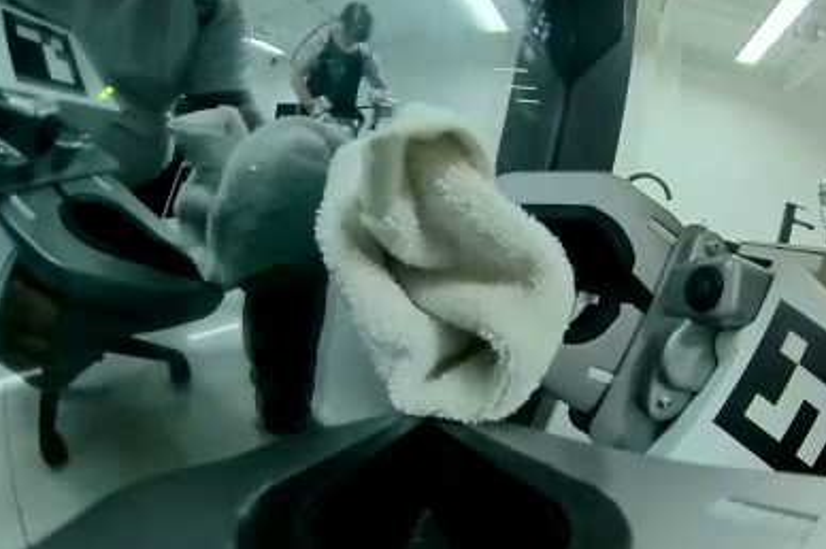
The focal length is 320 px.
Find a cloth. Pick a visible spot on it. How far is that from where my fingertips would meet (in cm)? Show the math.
Where the fingertips would meet: pixel (452, 408), depth ≈ 11.0 cm
Cloth: pixel (471, 315), depth ≈ 7.8 cm
Forward = object depth − fingertip depth = 7.8 − 11.0 = -3.2 cm
Right of the fingertips ≈ 0.2 cm
Down from the fingertips ≈ -4.0 cm
Distance = √(forward² + right² + down²) = √((-3.2)² + 0.2² + (-4.0)²) = 5.1 cm
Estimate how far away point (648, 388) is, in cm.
10.4
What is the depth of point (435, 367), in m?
0.09
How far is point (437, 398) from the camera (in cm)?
8.7
